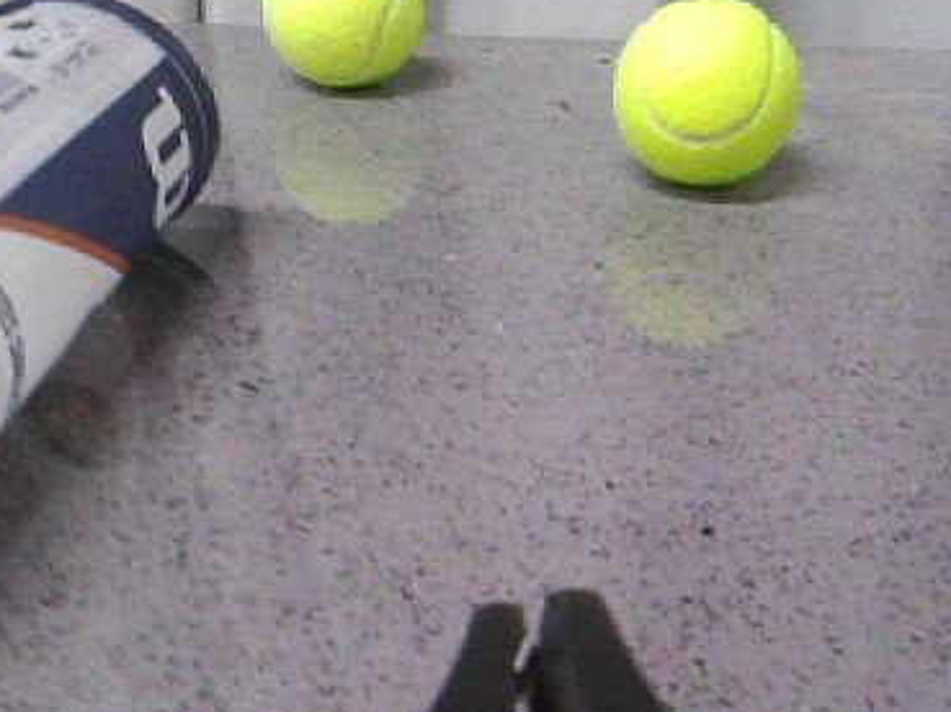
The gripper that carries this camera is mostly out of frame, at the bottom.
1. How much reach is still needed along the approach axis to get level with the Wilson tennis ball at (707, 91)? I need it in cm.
33.5 cm
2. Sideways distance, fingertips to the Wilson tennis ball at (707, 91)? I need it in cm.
5.3 cm to the right
